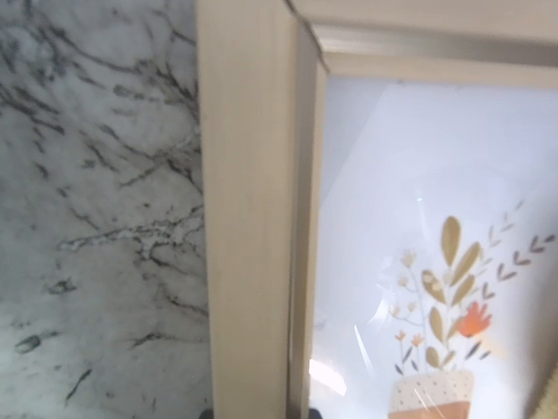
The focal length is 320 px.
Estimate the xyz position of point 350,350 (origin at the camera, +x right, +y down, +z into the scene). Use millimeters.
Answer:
(20, 38, 92)

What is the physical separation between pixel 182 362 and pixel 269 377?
0.104 feet

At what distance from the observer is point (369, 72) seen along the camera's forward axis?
7.5 cm

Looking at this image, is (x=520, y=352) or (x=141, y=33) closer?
(x=141, y=33)

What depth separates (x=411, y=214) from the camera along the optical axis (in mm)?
89

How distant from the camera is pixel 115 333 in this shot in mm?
81

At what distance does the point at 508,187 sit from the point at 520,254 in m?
0.020

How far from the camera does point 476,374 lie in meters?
0.106

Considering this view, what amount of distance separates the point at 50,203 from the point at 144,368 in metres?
0.048

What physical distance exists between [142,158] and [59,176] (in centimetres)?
1.9

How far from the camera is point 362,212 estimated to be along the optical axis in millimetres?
85

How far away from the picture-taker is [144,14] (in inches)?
2.79

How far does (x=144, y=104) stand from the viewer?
0.242ft

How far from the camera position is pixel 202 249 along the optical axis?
83 millimetres

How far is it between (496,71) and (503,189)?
0.030 metres

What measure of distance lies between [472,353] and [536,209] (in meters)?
0.043

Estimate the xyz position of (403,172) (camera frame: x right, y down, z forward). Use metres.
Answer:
(0.031, -0.008, 0.086)

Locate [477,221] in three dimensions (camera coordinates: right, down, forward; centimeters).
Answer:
(5.4, 0.4, 9.5)

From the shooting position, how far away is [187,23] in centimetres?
7.3

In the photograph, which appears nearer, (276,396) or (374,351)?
(276,396)
